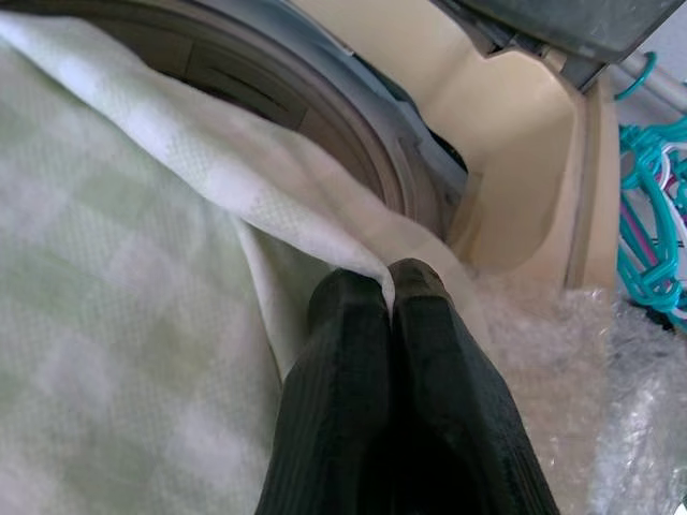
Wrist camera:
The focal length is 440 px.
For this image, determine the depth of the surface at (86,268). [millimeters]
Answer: 77 mm, roughly.
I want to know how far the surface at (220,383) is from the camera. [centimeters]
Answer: Somewhere near 7.5 cm.
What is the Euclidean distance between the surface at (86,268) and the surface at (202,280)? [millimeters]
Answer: My estimate is 20 mm.
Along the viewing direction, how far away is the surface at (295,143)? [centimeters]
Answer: Roughly 10.4 cm from the viewpoint.
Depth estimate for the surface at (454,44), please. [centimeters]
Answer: 33.4 cm from the camera.
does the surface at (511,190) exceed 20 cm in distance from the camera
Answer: yes
